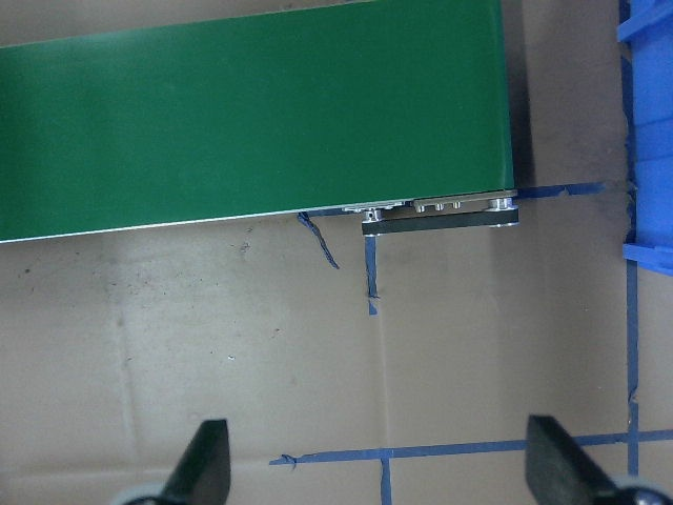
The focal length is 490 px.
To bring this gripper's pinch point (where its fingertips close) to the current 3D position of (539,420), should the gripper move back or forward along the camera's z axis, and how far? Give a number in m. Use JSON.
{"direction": "back", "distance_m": 0.021}

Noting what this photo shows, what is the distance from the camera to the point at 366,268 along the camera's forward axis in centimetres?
45.7

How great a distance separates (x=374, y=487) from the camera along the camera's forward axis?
47.9cm

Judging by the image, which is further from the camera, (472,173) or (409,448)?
(409,448)

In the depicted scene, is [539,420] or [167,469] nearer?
[539,420]

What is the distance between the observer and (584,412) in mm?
463

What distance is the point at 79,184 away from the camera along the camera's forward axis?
388 millimetres

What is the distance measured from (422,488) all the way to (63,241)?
419mm

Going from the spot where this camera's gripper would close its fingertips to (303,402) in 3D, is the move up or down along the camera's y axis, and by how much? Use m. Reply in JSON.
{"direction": "down", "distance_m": 0.087}

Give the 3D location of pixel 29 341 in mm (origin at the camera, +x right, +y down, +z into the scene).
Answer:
(-301, 87, 475)

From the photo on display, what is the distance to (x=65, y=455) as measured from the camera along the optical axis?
0.487 meters

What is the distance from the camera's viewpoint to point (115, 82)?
0.381 metres

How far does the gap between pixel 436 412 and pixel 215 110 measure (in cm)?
33.7

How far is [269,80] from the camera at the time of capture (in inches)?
14.80

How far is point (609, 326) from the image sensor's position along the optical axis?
0.454m

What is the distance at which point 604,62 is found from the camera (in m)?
0.429

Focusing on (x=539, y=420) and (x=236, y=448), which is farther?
(x=236, y=448)

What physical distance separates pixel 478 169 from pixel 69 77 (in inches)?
12.85

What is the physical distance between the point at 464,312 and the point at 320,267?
141 millimetres

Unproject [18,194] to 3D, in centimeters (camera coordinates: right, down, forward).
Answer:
(-25.7, -4.7, 39.1)

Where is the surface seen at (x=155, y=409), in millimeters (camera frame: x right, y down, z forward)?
(-180, 154, 479)

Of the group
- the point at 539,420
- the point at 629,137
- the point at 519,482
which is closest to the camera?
the point at 539,420

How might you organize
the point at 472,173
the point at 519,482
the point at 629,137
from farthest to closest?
the point at 519,482
the point at 629,137
the point at 472,173

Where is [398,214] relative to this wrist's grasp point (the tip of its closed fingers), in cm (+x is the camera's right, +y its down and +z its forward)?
(3.7, -8.9, 24.3)

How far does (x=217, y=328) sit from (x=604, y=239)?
36.9 centimetres

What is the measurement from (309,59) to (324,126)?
0.169 ft

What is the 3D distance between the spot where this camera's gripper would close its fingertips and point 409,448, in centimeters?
34.4
